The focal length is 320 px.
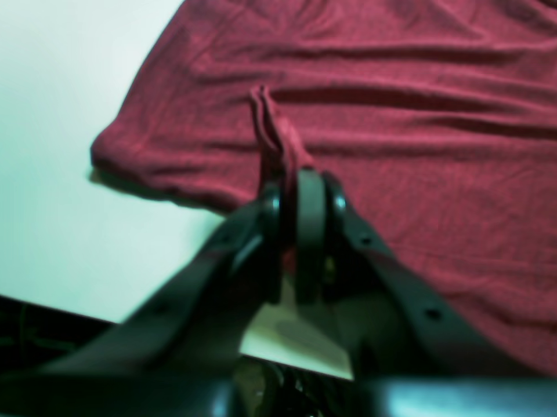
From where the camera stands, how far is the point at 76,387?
3.9cm

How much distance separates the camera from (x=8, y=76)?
18.6cm

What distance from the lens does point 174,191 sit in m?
0.186

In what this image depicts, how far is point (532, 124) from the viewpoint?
240 mm

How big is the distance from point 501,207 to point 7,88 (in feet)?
1.079

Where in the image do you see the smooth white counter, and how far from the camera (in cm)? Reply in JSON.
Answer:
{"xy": [4, 145], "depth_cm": 18.0}

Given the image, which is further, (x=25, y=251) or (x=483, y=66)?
(x=483, y=66)

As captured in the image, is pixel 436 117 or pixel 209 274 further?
pixel 436 117

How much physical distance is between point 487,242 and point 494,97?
4.50 inches

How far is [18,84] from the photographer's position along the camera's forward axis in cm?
18.6

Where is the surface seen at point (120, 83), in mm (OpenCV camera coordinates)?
(-95, -76, 196)

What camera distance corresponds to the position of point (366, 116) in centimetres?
22.0

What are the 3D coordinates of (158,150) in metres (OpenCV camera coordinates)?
(-0.069, -0.034, 0.187)

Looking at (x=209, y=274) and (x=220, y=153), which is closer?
(x=209, y=274)

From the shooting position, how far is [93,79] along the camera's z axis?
0.635ft

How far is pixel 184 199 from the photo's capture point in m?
0.190

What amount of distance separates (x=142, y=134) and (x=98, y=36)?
0.071 metres

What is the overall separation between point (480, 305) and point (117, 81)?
27.5 cm
